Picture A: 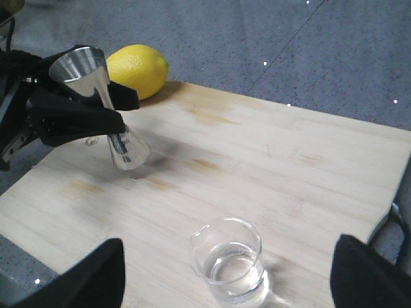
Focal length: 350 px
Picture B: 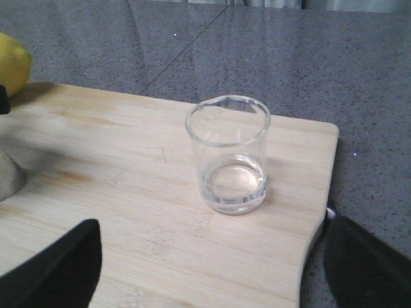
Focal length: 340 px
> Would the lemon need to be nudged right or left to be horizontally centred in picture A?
Right
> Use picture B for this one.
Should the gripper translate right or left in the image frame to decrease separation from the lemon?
Left
